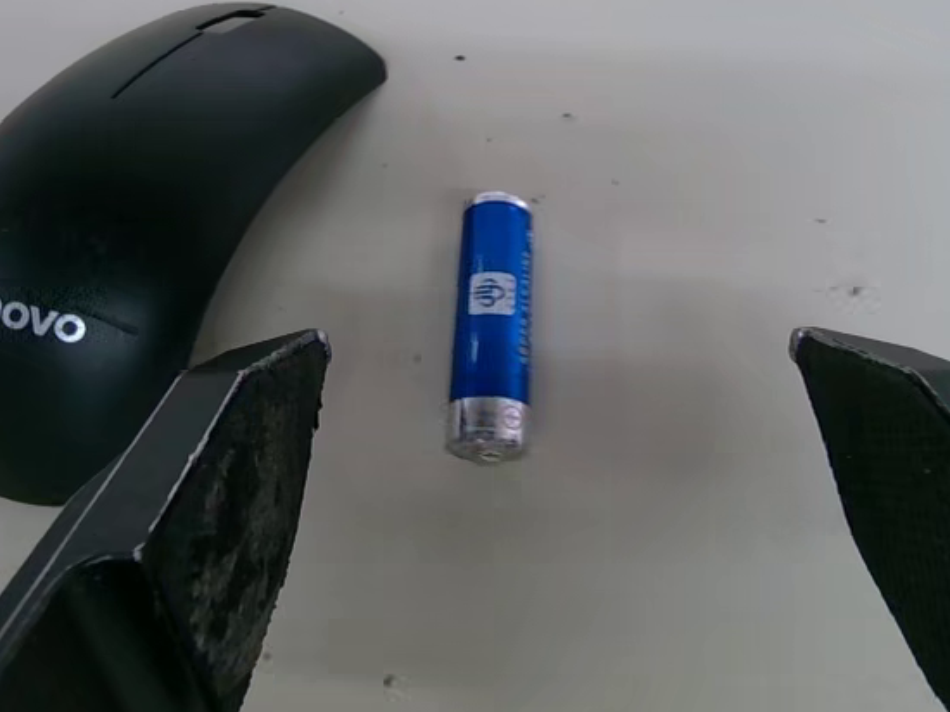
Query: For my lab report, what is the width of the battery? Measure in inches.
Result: 0.5 in
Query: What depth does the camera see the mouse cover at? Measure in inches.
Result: 4.4 in
